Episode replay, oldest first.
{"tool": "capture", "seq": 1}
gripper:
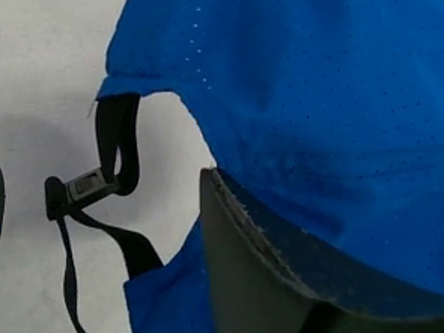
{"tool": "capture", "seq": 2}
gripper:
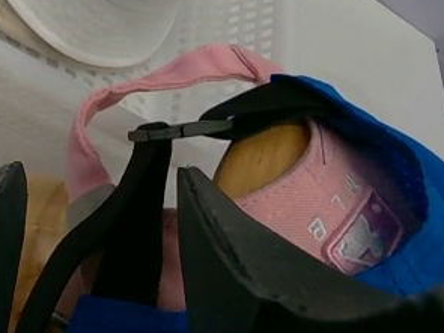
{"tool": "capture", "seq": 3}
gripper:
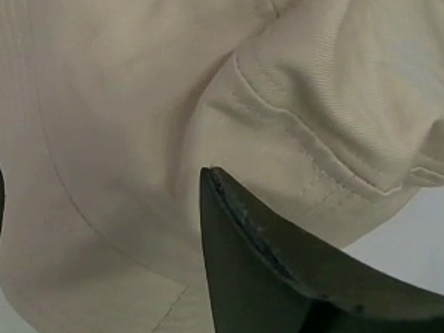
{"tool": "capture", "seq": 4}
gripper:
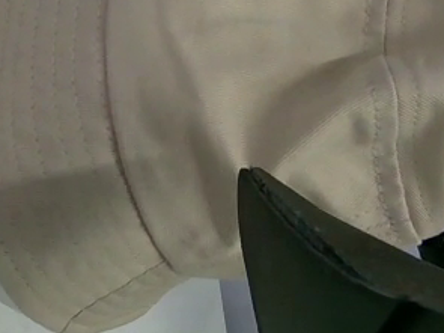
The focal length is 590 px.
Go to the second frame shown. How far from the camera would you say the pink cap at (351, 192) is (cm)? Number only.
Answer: 17
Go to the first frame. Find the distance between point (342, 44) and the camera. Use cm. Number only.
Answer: 15
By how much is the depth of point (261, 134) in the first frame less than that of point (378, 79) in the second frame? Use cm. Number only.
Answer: 65
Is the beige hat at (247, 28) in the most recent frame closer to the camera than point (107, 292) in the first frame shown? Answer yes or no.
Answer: Yes
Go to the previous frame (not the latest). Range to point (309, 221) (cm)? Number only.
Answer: 19
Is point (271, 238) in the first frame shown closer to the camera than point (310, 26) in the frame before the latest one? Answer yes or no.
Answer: Yes
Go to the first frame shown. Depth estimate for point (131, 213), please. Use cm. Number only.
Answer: 46
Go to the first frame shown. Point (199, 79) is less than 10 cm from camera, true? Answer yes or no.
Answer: No
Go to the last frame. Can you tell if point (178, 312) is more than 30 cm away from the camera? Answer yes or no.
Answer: Yes
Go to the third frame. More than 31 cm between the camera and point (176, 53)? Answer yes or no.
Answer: No
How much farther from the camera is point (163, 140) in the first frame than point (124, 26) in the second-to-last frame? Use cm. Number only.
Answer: 30
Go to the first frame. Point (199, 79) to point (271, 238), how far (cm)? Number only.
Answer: 6
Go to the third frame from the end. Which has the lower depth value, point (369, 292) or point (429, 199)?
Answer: point (369, 292)
